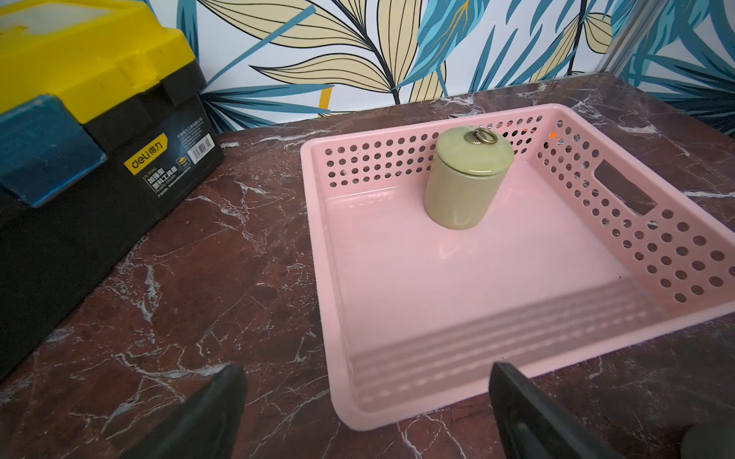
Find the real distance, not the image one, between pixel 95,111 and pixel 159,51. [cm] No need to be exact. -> Roughly 9 centimetres
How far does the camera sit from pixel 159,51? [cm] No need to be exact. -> Roughly 26 centimetres
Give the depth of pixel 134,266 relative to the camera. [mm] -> Roughly 291 millimetres
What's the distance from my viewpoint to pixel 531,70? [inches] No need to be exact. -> Roughly 23 inches
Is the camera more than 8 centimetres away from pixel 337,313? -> Yes
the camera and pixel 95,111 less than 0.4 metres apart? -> Yes
